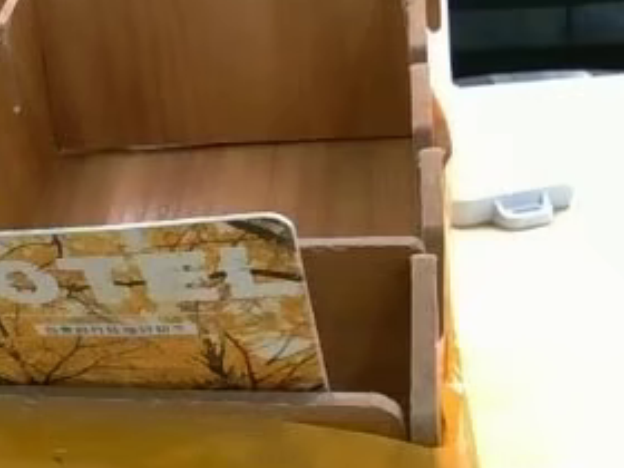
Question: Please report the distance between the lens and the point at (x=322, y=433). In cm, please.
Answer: 13 cm

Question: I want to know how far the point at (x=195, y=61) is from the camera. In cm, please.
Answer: 24 cm

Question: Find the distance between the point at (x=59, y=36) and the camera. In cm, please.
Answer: 24 cm

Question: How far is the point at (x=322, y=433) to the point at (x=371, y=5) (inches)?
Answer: 5 in

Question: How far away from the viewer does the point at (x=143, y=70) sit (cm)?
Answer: 24 cm

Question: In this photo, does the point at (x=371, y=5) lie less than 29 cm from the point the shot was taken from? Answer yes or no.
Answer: yes

